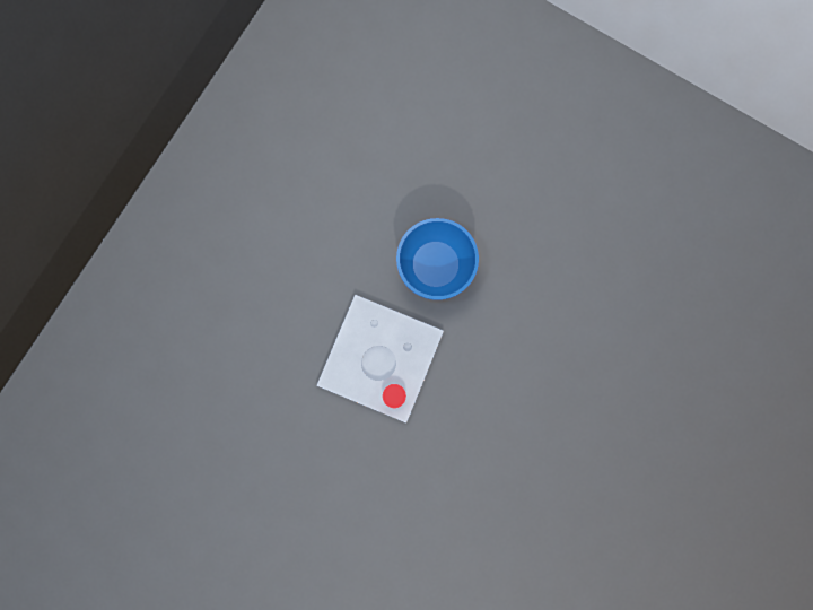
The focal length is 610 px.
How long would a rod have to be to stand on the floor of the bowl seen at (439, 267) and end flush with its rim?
About 41 mm.
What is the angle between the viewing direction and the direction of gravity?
About 6 deg.
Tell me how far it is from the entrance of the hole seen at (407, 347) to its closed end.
About 5 mm.
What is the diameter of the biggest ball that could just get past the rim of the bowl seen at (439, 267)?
About 95 mm.
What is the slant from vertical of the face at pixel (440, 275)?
About 90 deg.
